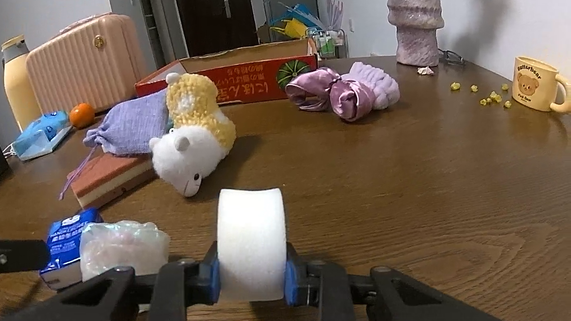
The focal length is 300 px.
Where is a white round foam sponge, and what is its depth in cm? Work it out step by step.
Position in the image: (250, 226)
Edges: (251, 191), (252, 301)
Span in pixels = √((252 - 251)² + (301 - 191)²) = 110 px
Physical span ≈ 4.8 cm
Distance = focal length × physical span / span in pixels = 300 × 4.8 / 110 = 13.1 cm
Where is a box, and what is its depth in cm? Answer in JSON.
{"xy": [62, 272], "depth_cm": 19.2}
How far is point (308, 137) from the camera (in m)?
0.352
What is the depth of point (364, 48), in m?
1.592
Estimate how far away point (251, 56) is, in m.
0.659
